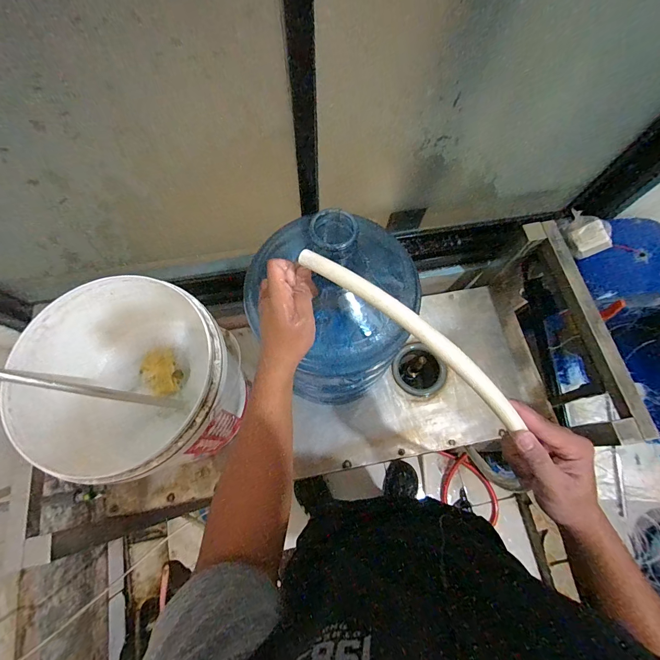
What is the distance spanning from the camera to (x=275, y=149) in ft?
1.65

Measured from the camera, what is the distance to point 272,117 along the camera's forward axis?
448 millimetres

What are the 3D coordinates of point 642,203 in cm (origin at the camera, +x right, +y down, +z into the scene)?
(101.4, -40.9, 112.6)

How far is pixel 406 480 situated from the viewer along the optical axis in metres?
1.36

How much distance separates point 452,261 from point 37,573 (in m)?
1.38

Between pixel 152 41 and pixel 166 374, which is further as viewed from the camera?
pixel 166 374

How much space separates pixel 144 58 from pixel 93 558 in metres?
1.36

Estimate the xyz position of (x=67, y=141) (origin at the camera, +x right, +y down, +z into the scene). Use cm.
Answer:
(-32.7, -23.5, 43.1)

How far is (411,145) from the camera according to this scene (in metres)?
0.59

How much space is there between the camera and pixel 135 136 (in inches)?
17.44

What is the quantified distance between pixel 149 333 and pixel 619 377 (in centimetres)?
89.1

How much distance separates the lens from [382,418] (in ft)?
2.57

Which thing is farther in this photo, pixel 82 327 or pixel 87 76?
pixel 82 327

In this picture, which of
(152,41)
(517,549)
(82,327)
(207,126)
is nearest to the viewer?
(152,41)

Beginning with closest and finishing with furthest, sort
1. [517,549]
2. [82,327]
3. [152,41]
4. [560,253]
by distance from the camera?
[152,41], [82,327], [560,253], [517,549]

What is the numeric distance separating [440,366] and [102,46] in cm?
78.0

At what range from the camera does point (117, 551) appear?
1.22 meters

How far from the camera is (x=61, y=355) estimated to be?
60.6 centimetres

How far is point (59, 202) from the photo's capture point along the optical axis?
52.4 centimetres

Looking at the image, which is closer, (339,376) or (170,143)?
(170,143)

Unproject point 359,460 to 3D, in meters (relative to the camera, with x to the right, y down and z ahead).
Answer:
(0.064, 0.283, 0.750)

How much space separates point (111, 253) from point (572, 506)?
784 mm

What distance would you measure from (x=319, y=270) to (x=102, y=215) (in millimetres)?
433
